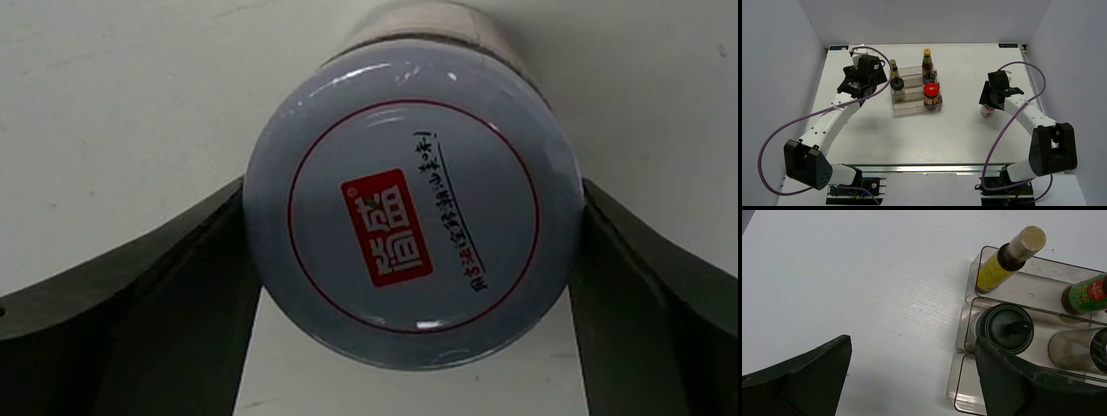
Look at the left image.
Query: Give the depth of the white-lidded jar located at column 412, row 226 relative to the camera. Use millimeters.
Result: About 119 mm
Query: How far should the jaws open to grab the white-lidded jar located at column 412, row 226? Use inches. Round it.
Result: About 2 in
